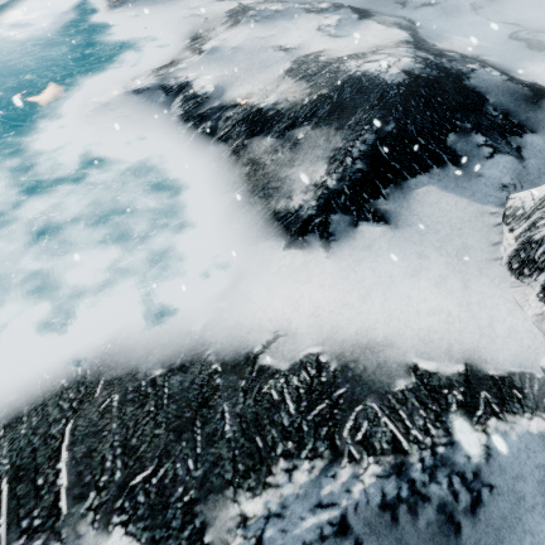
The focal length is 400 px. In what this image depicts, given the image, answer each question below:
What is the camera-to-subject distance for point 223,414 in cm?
320

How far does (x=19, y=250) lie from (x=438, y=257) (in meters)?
4.92

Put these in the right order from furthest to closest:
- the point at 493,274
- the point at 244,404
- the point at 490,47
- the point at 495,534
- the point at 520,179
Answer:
the point at 490,47
the point at 520,179
the point at 493,274
the point at 244,404
the point at 495,534

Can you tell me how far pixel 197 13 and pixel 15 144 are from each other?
5.51 m

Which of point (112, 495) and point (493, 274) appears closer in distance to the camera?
point (112, 495)

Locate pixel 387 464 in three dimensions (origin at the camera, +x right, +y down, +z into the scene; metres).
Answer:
(0.78, 1.25, 2.78)

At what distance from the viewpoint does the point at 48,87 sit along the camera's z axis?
8.29 meters

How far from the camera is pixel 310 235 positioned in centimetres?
437

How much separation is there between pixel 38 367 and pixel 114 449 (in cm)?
155

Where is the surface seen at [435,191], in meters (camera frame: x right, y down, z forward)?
(1.90, -0.94, 4.39)

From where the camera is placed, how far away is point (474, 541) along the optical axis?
8.27ft

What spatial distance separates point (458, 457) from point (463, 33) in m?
7.63

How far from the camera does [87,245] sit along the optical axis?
5191 millimetres

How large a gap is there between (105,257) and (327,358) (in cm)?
300

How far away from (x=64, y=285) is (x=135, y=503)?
9.28 feet

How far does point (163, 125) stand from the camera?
638 cm

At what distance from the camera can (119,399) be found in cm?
346

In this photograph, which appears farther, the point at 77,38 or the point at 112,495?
the point at 77,38

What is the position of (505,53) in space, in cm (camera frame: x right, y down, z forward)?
(413, -387, 629)

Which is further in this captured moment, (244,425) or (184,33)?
(184,33)

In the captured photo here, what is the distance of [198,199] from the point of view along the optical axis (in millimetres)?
5294

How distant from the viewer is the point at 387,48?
583 centimetres

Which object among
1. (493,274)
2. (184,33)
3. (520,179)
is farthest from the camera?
(184,33)
